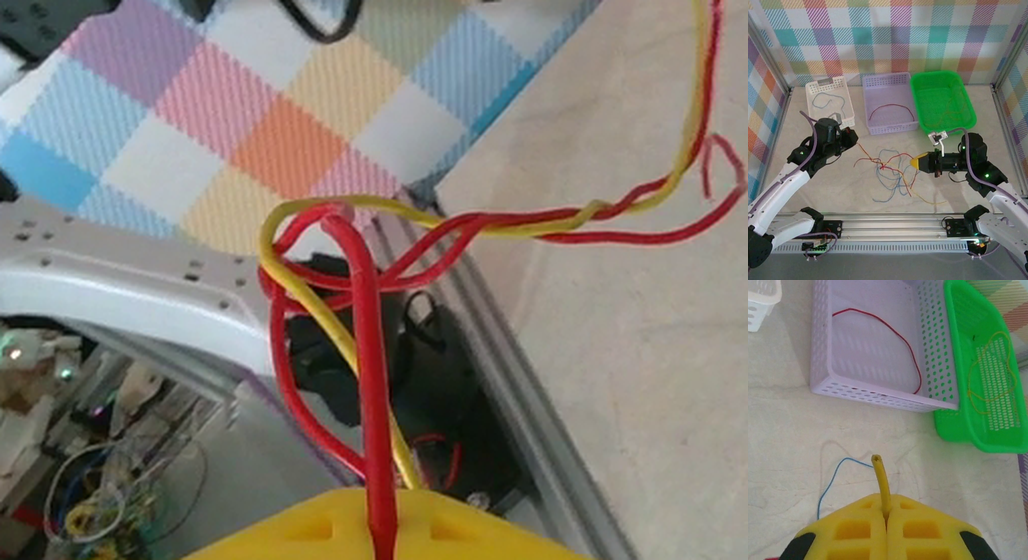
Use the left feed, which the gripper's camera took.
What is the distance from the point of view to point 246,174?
30.81 inches

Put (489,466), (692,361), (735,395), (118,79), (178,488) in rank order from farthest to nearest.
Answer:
(178,488)
(118,79)
(489,466)
(692,361)
(735,395)

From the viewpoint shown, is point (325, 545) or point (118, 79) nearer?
point (325, 545)

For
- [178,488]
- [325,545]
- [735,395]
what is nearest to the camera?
[325,545]

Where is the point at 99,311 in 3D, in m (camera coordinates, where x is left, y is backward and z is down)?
(0.165, -0.476, 0.018)

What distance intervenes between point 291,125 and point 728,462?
51.3cm

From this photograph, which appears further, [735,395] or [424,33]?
[424,33]

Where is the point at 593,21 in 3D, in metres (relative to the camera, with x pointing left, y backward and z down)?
(-0.195, -0.690, -0.230)

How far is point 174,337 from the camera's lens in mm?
488

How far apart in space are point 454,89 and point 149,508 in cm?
54.8

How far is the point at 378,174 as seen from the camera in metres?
0.809

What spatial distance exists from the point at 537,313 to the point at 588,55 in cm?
25.8

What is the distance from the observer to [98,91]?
0.715m

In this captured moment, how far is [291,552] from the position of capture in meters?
0.077

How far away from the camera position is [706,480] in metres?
0.391

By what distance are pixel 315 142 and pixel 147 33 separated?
18.6 cm

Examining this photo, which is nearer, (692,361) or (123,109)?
(692,361)

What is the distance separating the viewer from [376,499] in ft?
0.276

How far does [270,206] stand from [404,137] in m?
0.152

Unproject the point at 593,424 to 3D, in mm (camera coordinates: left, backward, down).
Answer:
(-127, -463, 83)

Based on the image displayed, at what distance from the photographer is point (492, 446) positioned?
0.514 metres

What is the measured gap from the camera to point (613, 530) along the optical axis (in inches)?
16.41

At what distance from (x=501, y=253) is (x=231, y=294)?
0.240m
